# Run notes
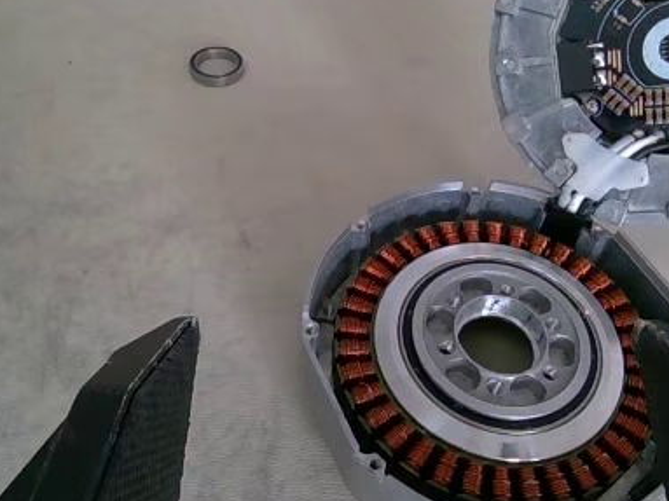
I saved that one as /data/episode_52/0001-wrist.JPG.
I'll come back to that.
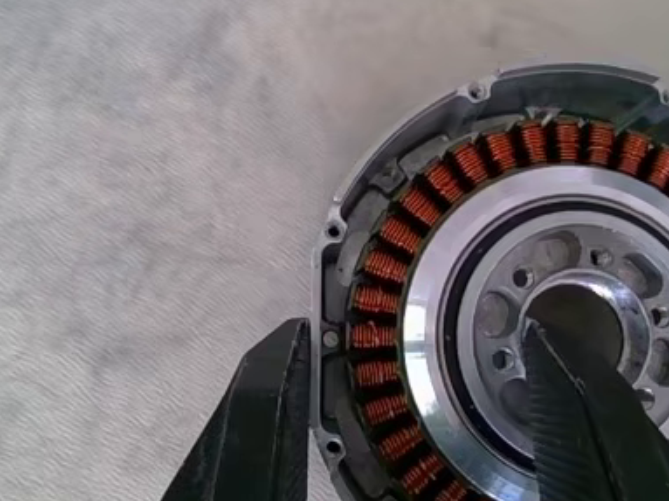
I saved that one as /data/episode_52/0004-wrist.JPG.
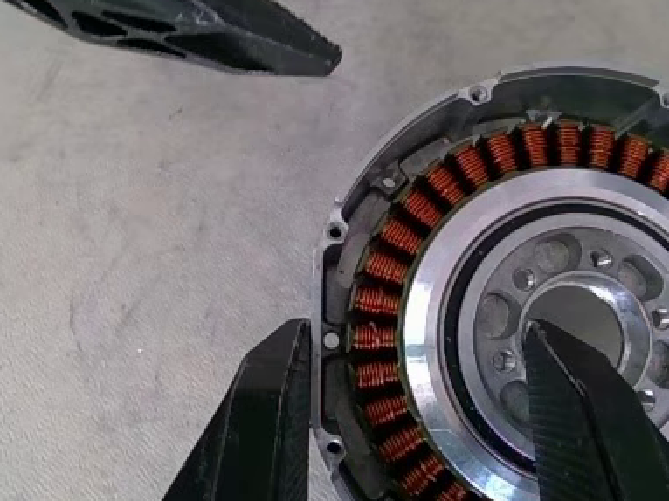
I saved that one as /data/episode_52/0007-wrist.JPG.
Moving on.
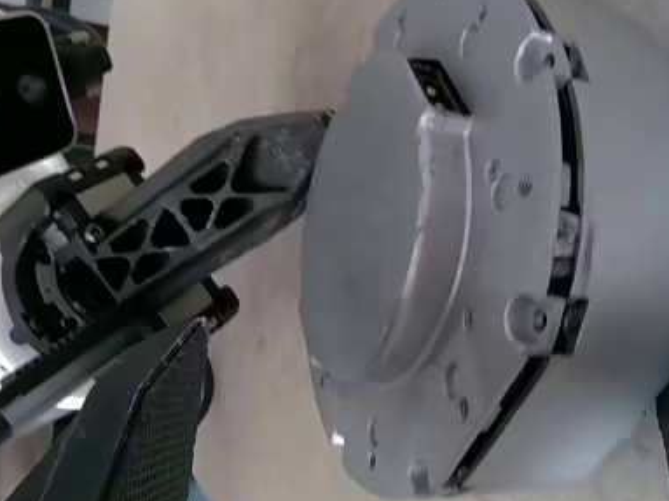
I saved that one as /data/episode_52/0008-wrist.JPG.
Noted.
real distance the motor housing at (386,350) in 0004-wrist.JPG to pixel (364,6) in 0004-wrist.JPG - 94 millimeters
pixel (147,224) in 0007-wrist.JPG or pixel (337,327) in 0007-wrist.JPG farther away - Pixel (147,224) in 0007-wrist.JPG
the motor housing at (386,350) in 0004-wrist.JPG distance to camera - 109 millimeters
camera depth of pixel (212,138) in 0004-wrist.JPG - 150 millimeters
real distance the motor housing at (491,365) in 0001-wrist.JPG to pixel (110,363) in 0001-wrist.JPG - 95 millimeters
